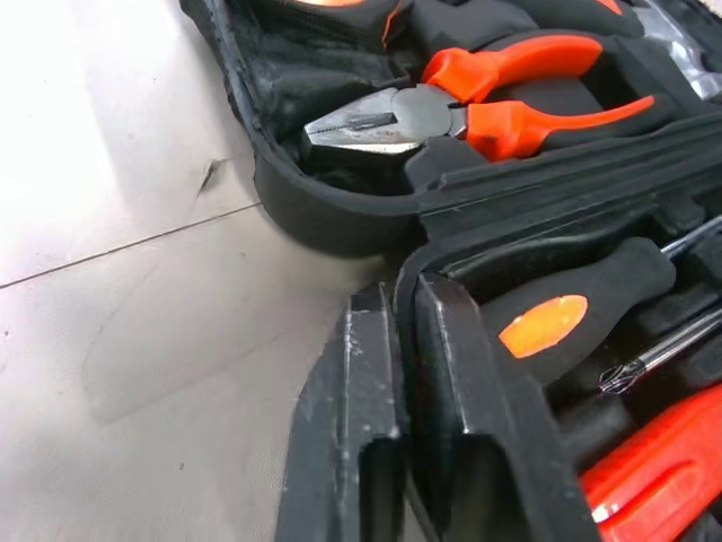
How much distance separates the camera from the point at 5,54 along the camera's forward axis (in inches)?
4.99

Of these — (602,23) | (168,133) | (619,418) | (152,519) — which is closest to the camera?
(152,519)

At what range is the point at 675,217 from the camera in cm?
11.3

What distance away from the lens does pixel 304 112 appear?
12.0cm

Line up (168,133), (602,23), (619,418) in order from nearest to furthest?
1. (619,418)
2. (168,133)
3. (602,23)

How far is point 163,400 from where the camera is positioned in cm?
9.4

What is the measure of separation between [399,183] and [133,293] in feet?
0.242

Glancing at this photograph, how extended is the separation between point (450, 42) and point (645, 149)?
69mm

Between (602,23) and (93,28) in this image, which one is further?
(602,23)

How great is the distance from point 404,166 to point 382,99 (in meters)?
0.022

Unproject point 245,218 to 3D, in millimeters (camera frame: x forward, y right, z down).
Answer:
(122, -32, -15)

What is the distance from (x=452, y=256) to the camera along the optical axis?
9.3 cm

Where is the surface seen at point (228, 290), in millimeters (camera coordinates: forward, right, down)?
(111, -33, 5)

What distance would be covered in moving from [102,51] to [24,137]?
41mm

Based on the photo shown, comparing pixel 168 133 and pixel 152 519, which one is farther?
pixel 168 133

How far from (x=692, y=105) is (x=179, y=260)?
7.13 inches

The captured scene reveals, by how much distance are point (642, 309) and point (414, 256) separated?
60 millimetres

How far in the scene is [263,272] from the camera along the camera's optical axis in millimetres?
116

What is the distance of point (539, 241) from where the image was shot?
10.0 cm

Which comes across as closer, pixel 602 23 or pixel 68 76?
pixel 68 76

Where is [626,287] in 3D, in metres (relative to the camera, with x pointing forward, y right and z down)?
(0.100, 0.060, 0.003)

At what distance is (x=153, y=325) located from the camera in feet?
0.333

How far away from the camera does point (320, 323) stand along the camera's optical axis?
11.3 centimetres
